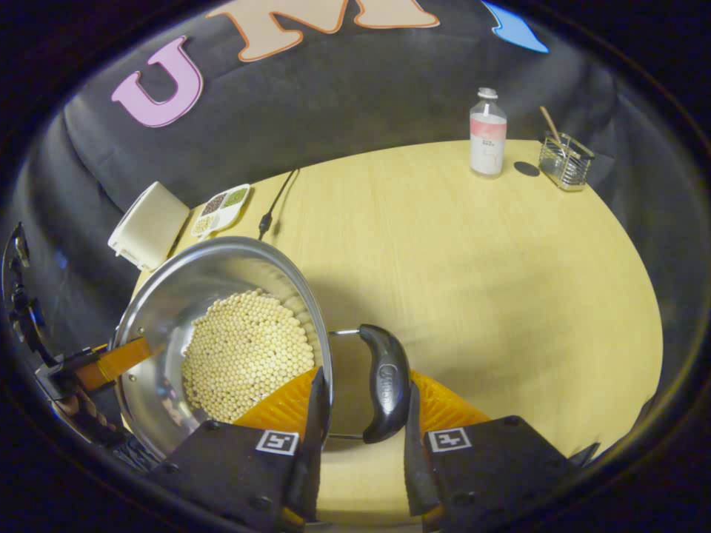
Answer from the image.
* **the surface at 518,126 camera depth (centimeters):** 37.5
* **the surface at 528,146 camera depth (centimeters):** 39.2
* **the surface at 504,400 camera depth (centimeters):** 17.2
